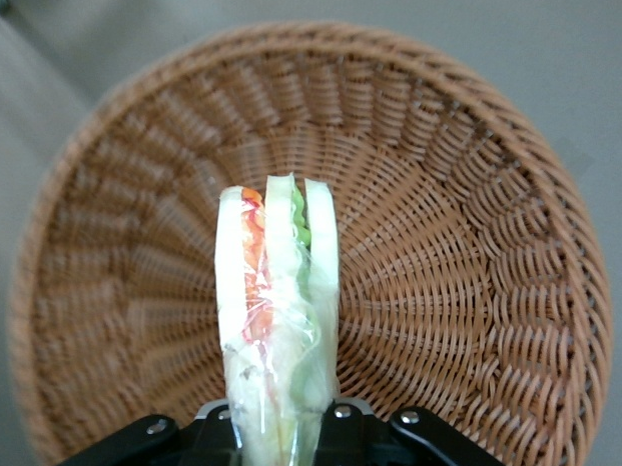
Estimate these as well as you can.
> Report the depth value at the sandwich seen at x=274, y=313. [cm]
12.1
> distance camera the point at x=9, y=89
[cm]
27.6
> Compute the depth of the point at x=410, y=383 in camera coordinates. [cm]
22.0
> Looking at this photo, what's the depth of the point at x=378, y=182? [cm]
22.5
